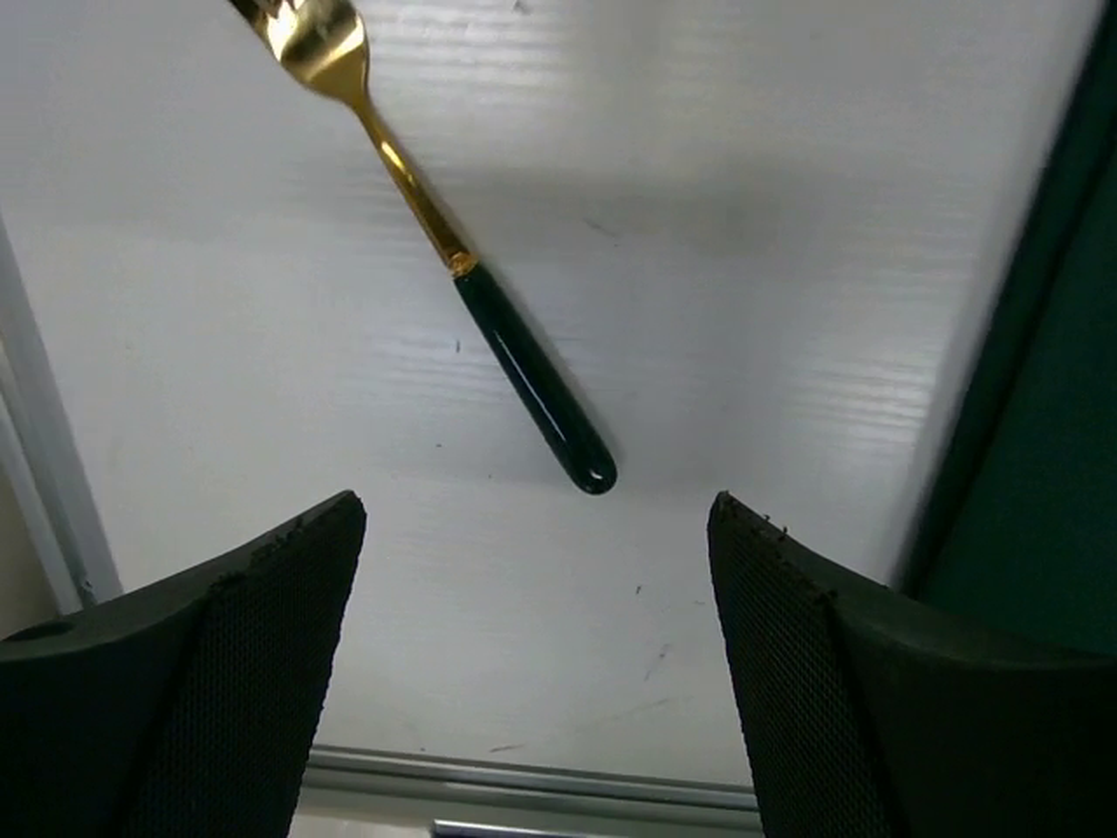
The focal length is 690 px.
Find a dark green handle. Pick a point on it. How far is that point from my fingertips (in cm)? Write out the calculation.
Where the fingertips would meet: pixel (530, 502), depth ≈ 14.9 cm
Dark green handle: pixel (548, 400), depth ≈ 20.9 cm
Ahead = object depth − fingertip depth = 20.9 − 14.9 = 6.0 cm
Right of the fingertips ≈ 0.3 cm
Down from the fingertips ≈ -2.4 cm
Total distance = √(ahead² + right² + down²) = √(6.0² + 0.3² + (-2.4)²) = 6.5 cm
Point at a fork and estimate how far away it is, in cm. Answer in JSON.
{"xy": [316, 35], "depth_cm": 16.7}
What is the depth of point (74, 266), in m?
0.205
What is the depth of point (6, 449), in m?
0.241
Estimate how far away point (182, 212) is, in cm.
19.5
